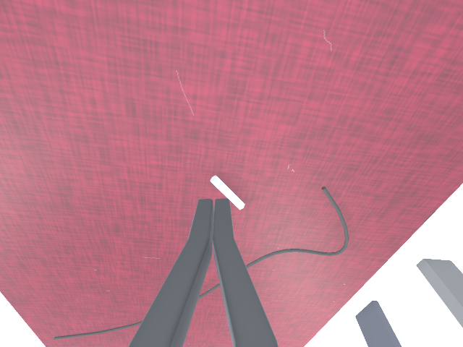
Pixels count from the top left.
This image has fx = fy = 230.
Prompt: Along the tool's pointing axis, how far past the tip is the point at (161, 219)?
Response: 7.8 centimeters

Prompt: is the point at (263, 167) more right than the gripper fingers
(yes/no)
Response: yes

Prompt: sideways move needed to align with the point at (14, 70)?
Response: 13.7 centimeters left

Prompt: Say whether the driver bit is less than 19 centimeters from the pincer tips. (yes/no)
Response: yes

Prompt: Which way is the point at (161, 219) from the fingertips, left or right, and how far?
Response: 6.4 centimeters left

Prompt: What forward distance along the tool axis separates the fingertips from the point at (14, 70)?
Response: 7.3 centimeters

